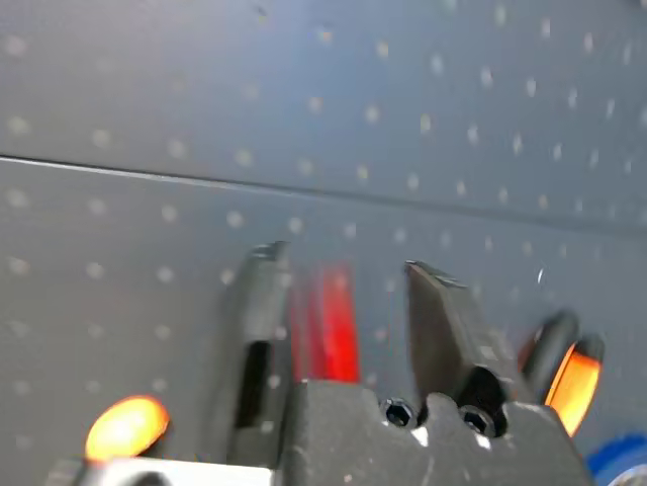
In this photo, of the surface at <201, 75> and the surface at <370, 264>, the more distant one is the surface at <370, 264>.
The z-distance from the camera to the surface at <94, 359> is 0.157 m.
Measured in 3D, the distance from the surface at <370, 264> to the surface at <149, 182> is 0.095 m.
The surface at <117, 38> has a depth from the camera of 0.134 m.
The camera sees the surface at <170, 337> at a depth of 0.162 m.
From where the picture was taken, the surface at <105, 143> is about 0.140 m away.
